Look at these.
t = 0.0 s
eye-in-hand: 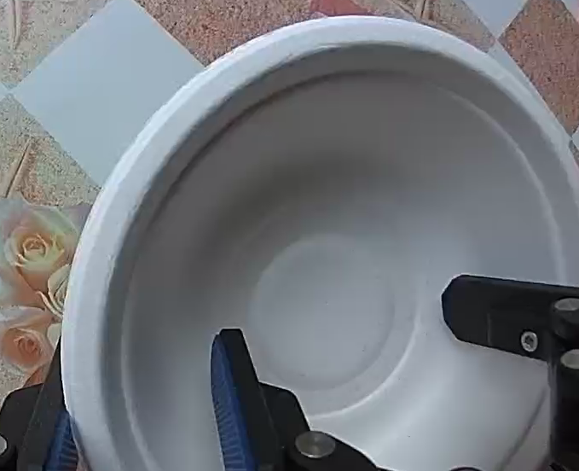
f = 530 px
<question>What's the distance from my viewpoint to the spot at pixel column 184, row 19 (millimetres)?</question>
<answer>187 millimeters</answer>
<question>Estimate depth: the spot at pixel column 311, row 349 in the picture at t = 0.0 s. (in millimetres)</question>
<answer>135 millimeters</answer>
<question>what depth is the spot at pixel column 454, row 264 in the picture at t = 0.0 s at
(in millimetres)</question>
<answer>137 millimeters</answer>
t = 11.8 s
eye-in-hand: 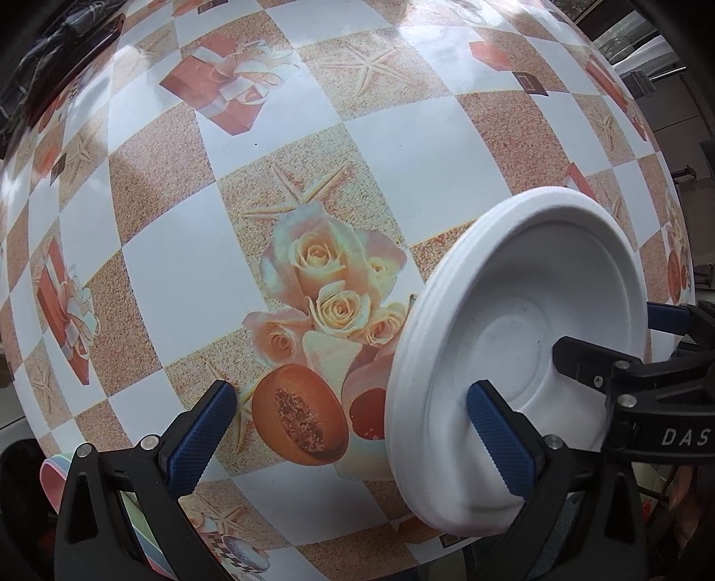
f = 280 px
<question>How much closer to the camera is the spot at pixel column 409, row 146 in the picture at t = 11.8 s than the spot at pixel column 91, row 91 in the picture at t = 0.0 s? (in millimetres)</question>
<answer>77 millimeters</answer>
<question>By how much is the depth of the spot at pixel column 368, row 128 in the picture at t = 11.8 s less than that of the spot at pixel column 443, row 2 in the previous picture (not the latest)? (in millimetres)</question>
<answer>120 millimeters</answer>
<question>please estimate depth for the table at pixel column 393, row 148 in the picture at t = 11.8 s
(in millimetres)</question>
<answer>100 millimeters</answer>
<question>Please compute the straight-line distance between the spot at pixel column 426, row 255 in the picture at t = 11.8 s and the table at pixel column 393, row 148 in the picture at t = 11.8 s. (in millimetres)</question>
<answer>47 millimeters</answer>
